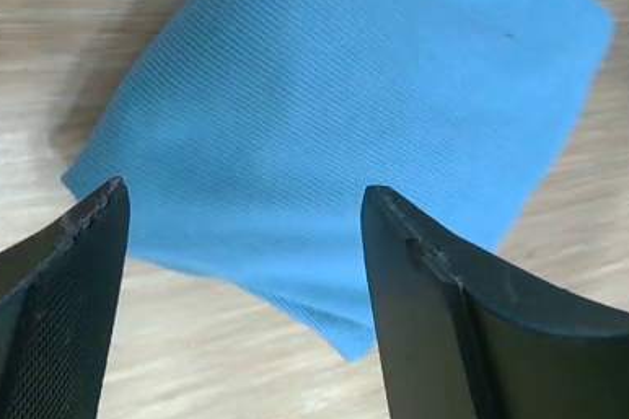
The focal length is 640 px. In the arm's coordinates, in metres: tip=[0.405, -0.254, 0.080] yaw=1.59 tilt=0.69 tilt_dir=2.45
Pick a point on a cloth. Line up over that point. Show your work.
Cloth: pixel (372, 31)
Going straight down, the gripper lands at: (184, 136)
Gap right in the image: about 0.060 m
Gap up in the image: about 0.025 m
Image right, in the arm's axes = (cos(yaw), sin(yaw)) = (cos(1.59), sin(1.59)) = (-0.019, 1.000)
Image up, in the arm's axes = (-sin(yaw), cos(yaw)) = (-1.000, -0.019)
Move = gap right * image right + gap up * image up = 0.060 * (-0.019, 1.000) + 0.025 * (-1.000, -0.019) = (-0.026, 0.060) m
Goal = tip + move = (0.405, -0.254) + (-0.026, 0.060) = (0.379, -0.194) m
Distance to move = sqrt((-0.026)^2 + 0.060^2) = 0.065 m
Lined up to begin with (within 0.02 m)? 0.065 >= 0.02, so no
